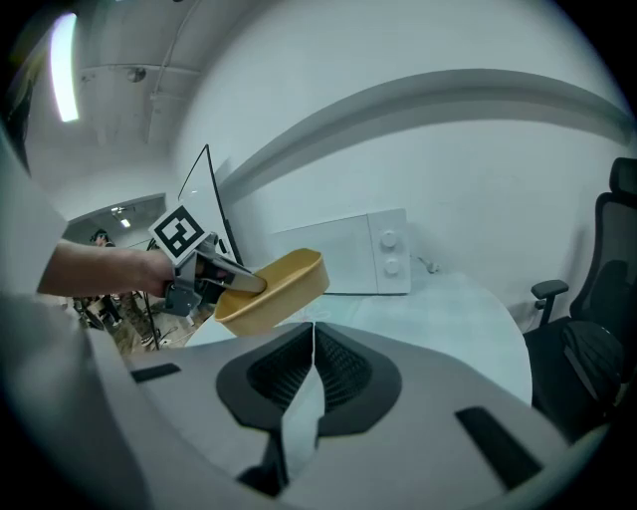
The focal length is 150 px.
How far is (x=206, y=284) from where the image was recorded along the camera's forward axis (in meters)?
0.20

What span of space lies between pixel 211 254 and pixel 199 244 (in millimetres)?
32

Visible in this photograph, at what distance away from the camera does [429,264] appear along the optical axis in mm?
487

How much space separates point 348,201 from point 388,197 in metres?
0.20

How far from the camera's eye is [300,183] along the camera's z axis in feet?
2.78

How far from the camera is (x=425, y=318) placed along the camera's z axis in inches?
11.81

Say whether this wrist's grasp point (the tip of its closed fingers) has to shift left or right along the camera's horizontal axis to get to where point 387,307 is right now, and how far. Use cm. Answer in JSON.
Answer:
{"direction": "right", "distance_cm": 19.9}

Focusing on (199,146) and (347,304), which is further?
(199,146)

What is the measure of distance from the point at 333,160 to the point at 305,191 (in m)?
0.24

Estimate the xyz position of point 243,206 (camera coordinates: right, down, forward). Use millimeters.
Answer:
(-656, -395, 1202)

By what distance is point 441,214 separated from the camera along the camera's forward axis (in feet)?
1.75

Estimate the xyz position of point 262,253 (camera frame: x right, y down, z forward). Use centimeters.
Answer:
(-49.3, 1.3, 126.9)

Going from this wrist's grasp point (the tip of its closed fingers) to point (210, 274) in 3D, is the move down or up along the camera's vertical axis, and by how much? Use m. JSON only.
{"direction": "up", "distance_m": 0.020}

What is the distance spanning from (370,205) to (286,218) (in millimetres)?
563

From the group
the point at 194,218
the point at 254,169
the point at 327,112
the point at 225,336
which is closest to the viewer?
the point at 194,218

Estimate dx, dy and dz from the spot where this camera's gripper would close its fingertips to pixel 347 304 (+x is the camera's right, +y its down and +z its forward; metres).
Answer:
(0.097, 0.108, 0.338)

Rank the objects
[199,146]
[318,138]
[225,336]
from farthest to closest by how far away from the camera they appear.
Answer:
[199,146] → [318,138] → [225,336]

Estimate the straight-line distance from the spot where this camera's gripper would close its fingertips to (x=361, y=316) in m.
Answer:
0.32

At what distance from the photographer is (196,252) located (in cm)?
16.5

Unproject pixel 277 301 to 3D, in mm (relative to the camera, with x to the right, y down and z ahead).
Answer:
(-46, 55, 160)

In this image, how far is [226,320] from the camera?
148 millimetres

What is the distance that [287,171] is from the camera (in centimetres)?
86.2

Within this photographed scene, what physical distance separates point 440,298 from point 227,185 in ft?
5.20

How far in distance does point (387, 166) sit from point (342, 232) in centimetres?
44.5

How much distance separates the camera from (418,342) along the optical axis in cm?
25.1

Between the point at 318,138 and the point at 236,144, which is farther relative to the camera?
the point at 236,144

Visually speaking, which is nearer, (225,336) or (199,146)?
(225,336)
